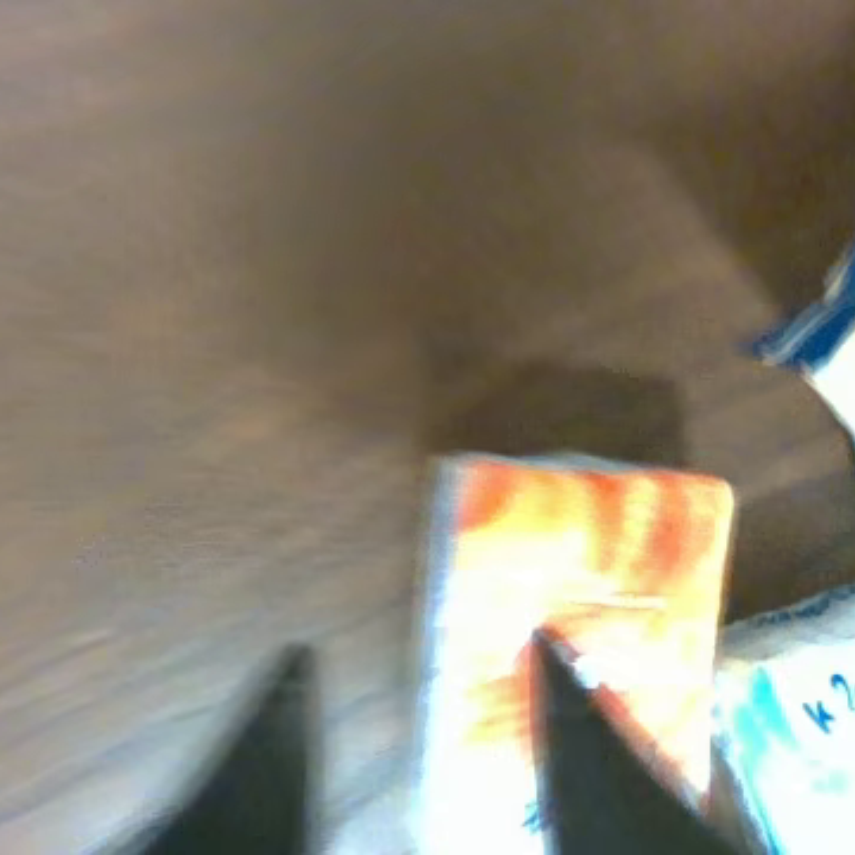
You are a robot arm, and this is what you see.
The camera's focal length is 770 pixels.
**Relative to my fingertips, how far to the side is the packet at (x=578, y=549) in cm? Roughly is fine. Digits only. Use signs: + is left.**
-3

